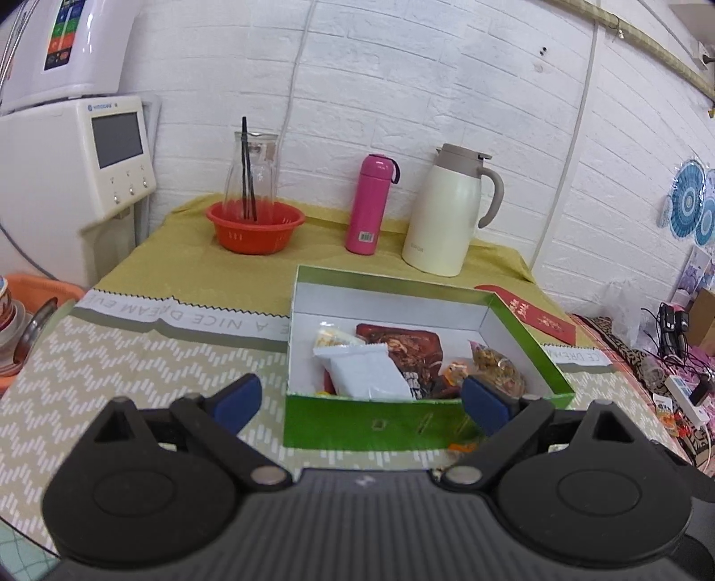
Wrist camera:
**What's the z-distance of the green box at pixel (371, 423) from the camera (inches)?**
9.5

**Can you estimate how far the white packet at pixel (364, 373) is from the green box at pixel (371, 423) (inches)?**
2.2

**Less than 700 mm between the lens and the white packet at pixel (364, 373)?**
yes

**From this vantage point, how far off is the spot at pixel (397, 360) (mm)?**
366

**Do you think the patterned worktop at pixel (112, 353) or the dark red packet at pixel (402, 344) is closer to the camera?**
patterned worktop

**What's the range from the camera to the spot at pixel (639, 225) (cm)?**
78.4

